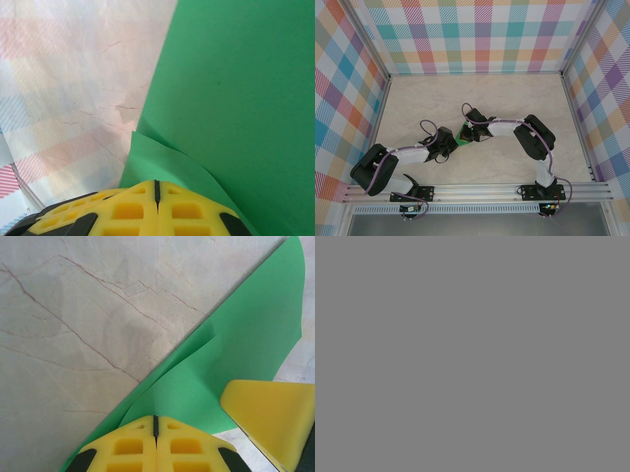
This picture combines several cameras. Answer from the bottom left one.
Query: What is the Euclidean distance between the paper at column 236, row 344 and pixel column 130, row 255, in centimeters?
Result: 8.5
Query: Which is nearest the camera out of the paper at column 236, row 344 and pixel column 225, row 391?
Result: pixel column 225, row 391
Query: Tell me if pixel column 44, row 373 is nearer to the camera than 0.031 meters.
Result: nope
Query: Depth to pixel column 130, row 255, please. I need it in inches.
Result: 2.8
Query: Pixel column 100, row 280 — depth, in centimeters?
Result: 6.8
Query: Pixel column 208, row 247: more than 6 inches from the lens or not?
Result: nope
